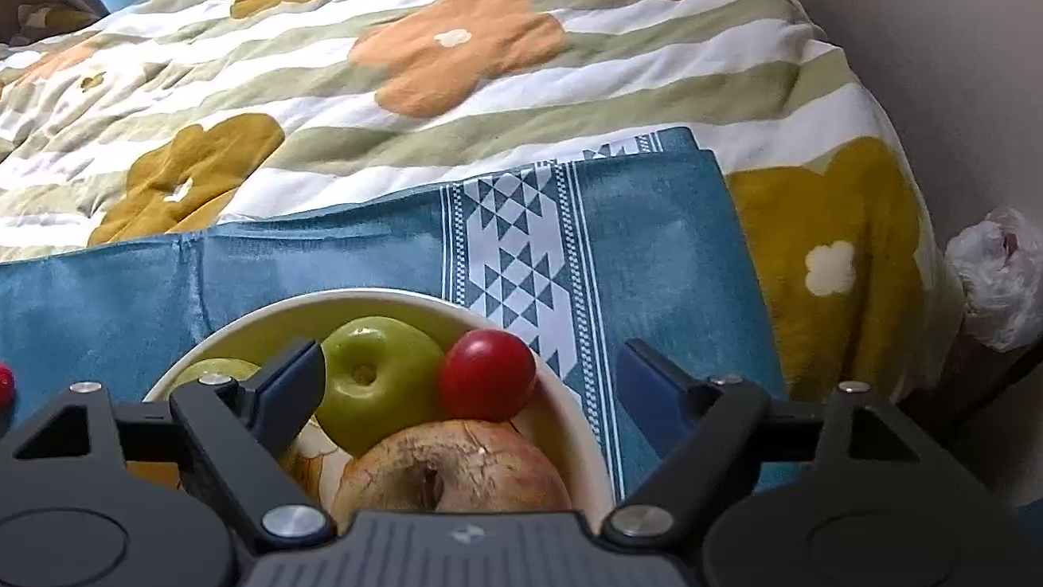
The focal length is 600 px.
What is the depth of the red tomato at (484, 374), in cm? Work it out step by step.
Real size ≈ 3.1 cm
Edges: (441, 370), (536, 380)
Size in the image = √((536 − 441)² + (380 − 370)²) = 96 px
Distance = focal length × real size / size in the image = 600 × 3.1 / 96 = 19.4 cm
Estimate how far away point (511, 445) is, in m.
0.16
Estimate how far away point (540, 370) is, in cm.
19.8
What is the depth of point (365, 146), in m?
0.68
